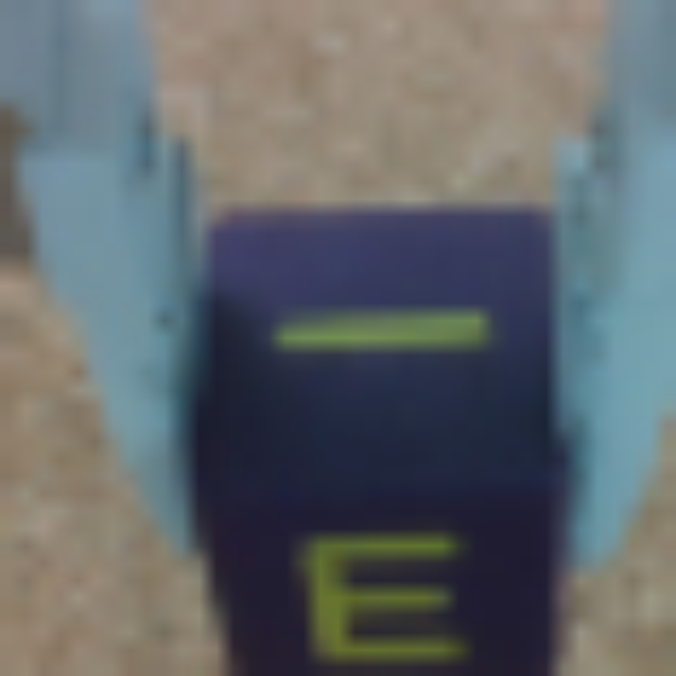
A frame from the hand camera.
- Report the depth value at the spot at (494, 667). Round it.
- 0.20m
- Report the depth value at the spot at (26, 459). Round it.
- 0.28m
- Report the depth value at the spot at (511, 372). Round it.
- 0.18m
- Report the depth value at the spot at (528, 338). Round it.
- 0.18m
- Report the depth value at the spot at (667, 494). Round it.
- 0.27m
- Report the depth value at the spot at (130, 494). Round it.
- 0.27m
